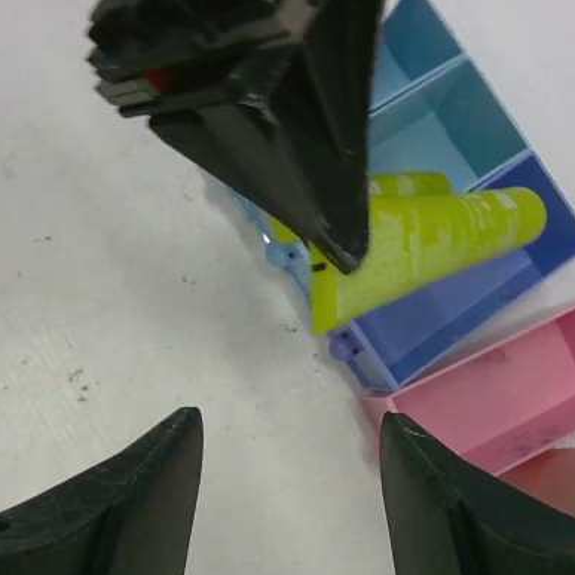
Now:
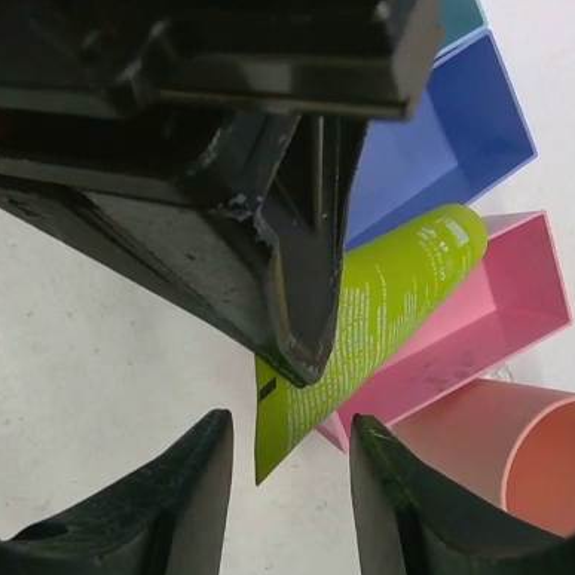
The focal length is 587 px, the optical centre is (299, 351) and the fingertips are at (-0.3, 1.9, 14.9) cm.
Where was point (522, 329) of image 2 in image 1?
out of view
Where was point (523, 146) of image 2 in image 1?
out of view
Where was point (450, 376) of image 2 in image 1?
[535, 443]
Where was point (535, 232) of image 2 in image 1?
out of view
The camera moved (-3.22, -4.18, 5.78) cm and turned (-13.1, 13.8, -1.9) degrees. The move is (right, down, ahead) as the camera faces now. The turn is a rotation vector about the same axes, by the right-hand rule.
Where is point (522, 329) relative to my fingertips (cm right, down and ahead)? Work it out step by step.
Match in image 1: out of view, so can't triangulate
Estimated depth ~ 37.0 cm
Right of the camera = (x - centre x) * depth / focal length = (522 - 299) * 37.0 / 587 = 14.1 cm
Down from the camera = (y - centre y) * depth / focal length = (329 - 351) * 37.0 / 587 = -1.4 cm
Offset = (right, down, depth) - fingertips = (14.1, -1.4, 37.0) - (-0.3, 1.9, 14.9) = (14.4, -3.3, 22.1) cm
Would closing now pinch that exact spot? no
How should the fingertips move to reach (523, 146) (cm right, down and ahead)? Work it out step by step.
Match in image 1: out of view, so can't triangulate
Estimated depth ~ 32.8 cm
Right of the camera ~ 12.6 cm
Down from the camera ~ -11.6 cm
Offset = (right, down, depth) - fingertips = (12.6, -11.6, 32.8) - (-0.3, 1.9, 14.9) = (12.9, -13.5, 17.9) cm
Would closing now pinch that exact spot? no
